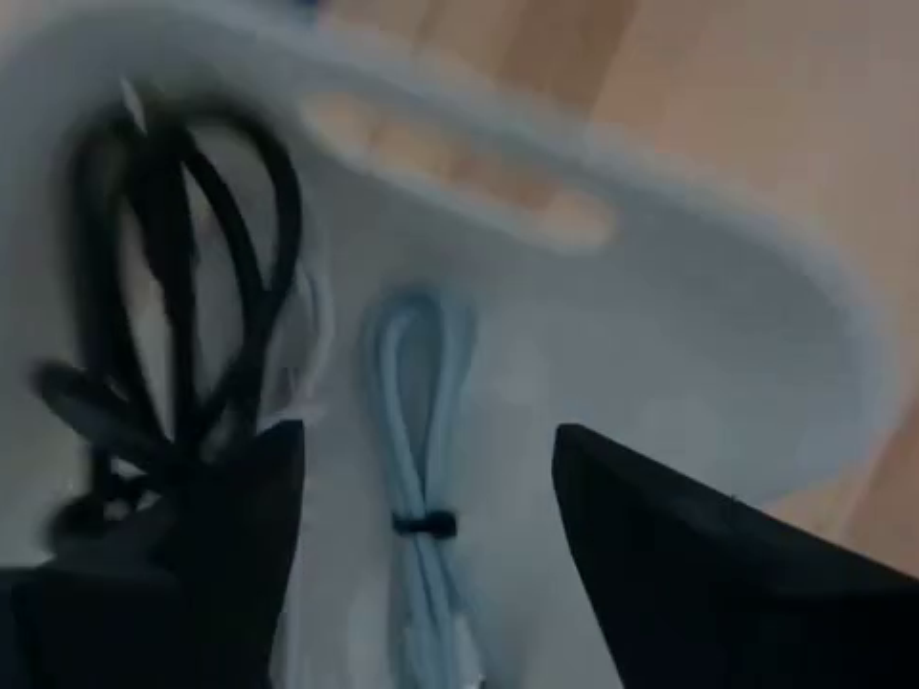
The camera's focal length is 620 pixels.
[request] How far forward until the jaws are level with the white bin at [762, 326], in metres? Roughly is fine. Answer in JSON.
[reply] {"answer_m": 0.06}
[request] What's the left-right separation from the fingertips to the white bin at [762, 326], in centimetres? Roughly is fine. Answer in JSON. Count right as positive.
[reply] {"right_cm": 9}
